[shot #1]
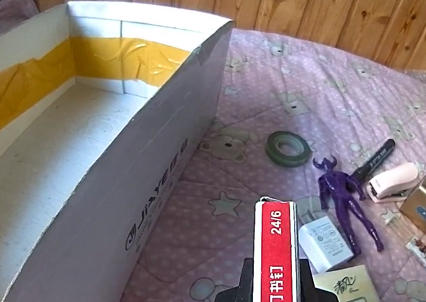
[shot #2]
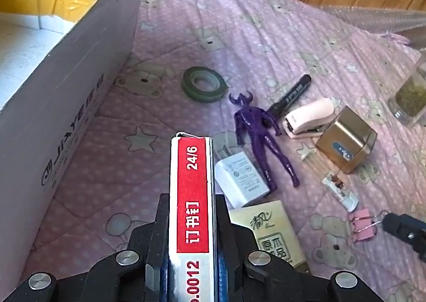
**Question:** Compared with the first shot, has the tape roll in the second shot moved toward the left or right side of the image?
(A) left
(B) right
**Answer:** (A) left

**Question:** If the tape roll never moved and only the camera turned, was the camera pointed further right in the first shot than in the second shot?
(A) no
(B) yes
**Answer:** (A) no

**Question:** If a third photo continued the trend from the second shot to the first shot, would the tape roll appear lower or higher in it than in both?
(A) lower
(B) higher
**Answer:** (A) lower

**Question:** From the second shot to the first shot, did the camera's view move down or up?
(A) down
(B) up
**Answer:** (B) up

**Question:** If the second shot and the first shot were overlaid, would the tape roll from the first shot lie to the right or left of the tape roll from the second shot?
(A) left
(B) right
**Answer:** (B) right

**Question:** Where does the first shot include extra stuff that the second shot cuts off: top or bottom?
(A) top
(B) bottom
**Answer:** (A) top

